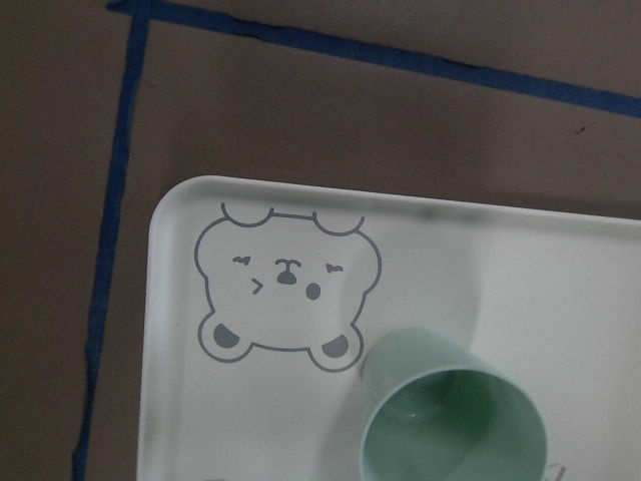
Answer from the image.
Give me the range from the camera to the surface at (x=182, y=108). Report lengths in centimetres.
Roughly 24.6 cm
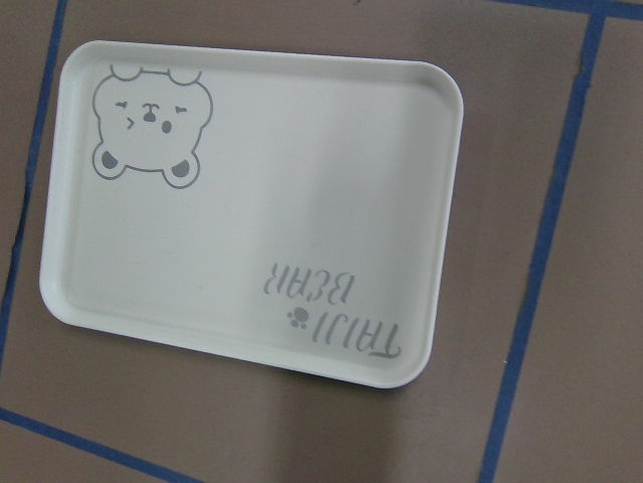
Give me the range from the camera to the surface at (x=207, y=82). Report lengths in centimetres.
Roughly 35.5 cm
